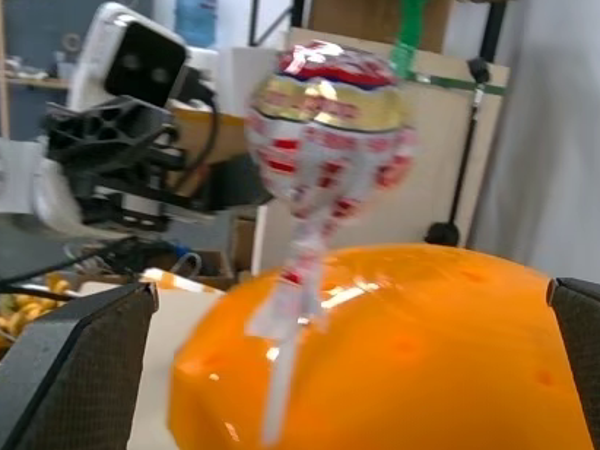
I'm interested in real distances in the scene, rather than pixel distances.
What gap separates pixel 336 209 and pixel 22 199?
9.91 inches

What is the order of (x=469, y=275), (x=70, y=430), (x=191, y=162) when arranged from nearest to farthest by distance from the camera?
1. (x=70, y=430)
2. (x=469, y=275)
3. (x=191, y=162)

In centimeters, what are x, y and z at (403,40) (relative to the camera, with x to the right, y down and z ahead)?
(17.6, -31.3, 99.6)

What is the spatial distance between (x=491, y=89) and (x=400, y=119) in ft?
3.424

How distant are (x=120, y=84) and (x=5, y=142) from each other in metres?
0.074

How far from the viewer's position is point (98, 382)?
0.251ft

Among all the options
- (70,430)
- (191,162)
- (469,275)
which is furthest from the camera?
(191,162)

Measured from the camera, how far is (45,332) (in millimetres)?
76

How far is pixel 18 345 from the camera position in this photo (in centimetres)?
7.5

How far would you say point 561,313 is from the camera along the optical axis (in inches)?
3.93

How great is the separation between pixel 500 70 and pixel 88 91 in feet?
3.059

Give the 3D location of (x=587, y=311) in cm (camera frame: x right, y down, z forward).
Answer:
(4.7, 1.4, 9.0)

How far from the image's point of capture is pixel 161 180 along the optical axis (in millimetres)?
292

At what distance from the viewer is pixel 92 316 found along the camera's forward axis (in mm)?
81

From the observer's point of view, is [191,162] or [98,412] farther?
[191,162]

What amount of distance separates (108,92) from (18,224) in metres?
0.095

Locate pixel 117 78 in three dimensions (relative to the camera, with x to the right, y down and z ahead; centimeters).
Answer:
(-9.4, -7.5, 30.9)

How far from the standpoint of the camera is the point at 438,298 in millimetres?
162

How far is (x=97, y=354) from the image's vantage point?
0.255ft

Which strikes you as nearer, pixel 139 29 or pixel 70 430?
pixel 70 430

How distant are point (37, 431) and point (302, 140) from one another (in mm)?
79

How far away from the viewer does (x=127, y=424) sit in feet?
0.283

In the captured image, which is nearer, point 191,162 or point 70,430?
point 70,430
